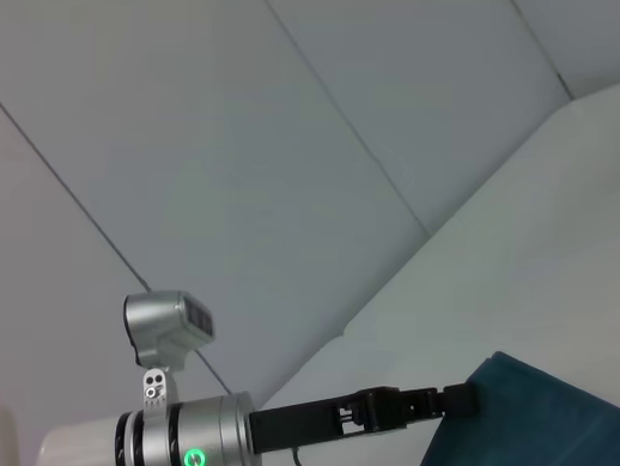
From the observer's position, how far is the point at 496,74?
1.176 metres

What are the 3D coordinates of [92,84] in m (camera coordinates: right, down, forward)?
(-0.265, -0.181, 0.885)

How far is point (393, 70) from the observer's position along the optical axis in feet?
3.572

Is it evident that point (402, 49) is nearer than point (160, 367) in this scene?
No

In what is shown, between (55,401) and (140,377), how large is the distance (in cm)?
10.0

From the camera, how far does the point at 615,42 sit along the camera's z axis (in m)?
1.111

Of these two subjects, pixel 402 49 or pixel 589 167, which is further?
pixel 402 49

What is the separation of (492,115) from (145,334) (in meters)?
0.822

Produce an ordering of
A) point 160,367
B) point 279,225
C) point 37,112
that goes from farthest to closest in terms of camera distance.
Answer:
1. point 279,225
2. point 37,112
3. point 160,367

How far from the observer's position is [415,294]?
926 mm

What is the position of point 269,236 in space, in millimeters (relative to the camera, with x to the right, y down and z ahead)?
(-54, 5, 981)

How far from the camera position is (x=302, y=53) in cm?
102.0

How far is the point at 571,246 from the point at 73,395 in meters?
0.582

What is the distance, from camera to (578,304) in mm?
651

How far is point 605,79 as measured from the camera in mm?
1167

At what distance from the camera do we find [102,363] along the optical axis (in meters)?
0.871

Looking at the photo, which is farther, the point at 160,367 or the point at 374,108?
the point at 374,108

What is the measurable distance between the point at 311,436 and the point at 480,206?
0.645 metres

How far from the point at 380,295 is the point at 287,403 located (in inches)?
8.23

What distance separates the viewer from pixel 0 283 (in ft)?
2.708

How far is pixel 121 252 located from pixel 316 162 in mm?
300

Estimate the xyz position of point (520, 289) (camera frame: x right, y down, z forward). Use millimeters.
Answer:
(216, 58, 750)

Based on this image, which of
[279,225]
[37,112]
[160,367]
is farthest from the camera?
[279,225]
